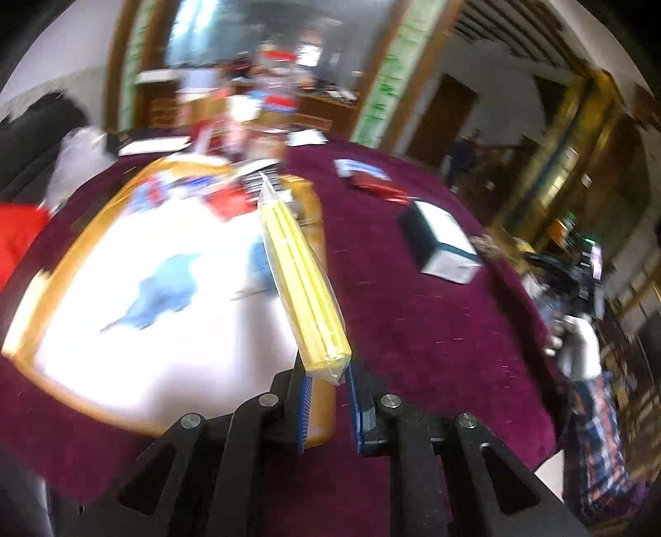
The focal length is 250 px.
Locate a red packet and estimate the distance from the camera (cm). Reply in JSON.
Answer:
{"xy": [380, 188], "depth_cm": 47.0}

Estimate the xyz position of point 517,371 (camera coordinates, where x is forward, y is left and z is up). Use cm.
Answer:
(27.0, -26.9, -12.2)

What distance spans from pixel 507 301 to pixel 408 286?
249mm

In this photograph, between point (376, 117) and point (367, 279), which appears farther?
point (376, 117)

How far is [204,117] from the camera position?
0.33 m

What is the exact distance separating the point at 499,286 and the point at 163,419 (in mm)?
536

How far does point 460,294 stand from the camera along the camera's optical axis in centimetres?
34.4

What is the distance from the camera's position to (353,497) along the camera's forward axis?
13.1cm

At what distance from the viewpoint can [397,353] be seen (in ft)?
0.77

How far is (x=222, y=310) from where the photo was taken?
0.20m

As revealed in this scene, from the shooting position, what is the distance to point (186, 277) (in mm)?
180

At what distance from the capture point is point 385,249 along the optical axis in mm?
352

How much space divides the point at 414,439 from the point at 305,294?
0.07 metres

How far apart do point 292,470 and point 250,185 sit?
28.0cm

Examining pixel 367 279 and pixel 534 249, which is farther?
pixel 534 249

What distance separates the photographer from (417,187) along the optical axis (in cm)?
63.1

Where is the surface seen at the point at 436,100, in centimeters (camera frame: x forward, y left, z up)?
(345.1, -202.7, 340.5)

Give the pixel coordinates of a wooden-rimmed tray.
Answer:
(63, 275)
